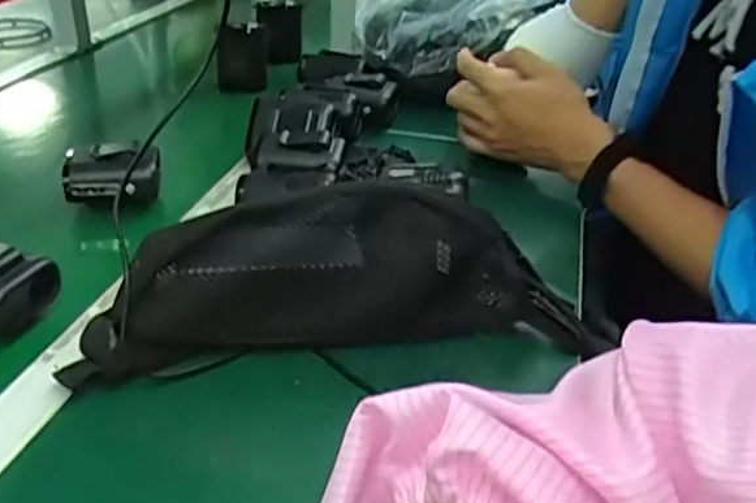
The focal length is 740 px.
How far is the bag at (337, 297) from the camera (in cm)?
47.4
